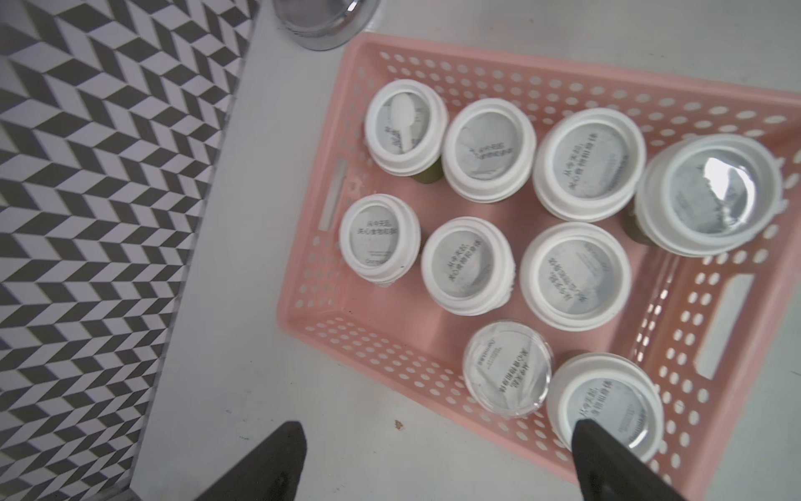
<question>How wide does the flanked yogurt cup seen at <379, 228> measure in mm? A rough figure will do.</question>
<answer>75</answer>
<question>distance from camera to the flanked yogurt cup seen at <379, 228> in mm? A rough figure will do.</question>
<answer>241</answer>
